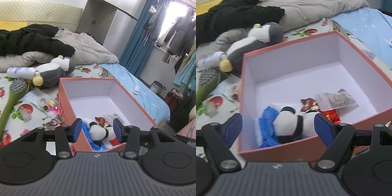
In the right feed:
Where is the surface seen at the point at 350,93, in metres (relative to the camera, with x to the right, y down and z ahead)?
(0.160, -0.009, 0.448)

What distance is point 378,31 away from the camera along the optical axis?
663 mm

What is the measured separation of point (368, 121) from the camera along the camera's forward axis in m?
0.251

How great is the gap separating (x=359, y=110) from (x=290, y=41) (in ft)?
0.936

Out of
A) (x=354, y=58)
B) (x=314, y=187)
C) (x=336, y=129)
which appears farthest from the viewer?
(x=354, y=58)

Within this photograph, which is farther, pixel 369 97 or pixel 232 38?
pixel 232 38

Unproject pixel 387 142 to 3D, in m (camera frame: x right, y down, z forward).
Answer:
(0.051, 0.025, 0.078)

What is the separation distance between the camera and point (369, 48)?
1.411 ft

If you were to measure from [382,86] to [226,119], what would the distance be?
430 mm

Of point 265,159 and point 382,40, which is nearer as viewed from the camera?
point 265,159

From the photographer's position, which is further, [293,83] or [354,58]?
[293,83]

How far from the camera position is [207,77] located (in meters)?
0.570

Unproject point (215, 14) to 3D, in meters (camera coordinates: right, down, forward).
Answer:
(-0.424, -0.446, 0.749)

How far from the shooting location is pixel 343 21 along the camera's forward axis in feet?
2.616

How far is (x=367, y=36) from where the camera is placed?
0.652 m

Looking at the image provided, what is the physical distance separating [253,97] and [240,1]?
755mm

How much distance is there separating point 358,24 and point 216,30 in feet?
2.440

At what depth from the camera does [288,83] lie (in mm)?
528

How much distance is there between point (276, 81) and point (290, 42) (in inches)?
5.36

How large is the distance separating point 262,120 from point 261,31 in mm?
406

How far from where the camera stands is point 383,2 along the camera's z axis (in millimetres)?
1936

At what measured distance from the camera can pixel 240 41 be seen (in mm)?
591

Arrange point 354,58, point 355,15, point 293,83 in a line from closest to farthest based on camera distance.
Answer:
point 354,58 < point 293,83 < point 355,15
